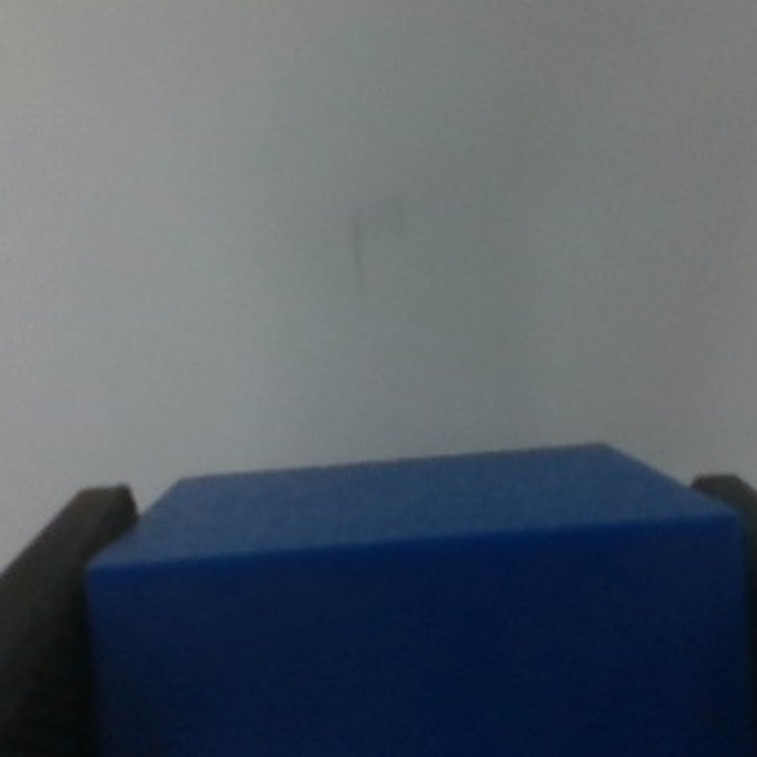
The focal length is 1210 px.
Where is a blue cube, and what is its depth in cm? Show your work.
Pixel: (456, 605)
Edge pixels: (89, 601), (744, 601)
Size in the image = 744 - 89 = 655 px
Real size: about 5.4 cm
Distance from the camera = focal length * real size / size in the image = 1210 * 5.4 / 655 = 10.0 cm
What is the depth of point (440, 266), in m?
0.182
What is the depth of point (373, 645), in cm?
10.4
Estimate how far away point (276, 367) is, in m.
0.181
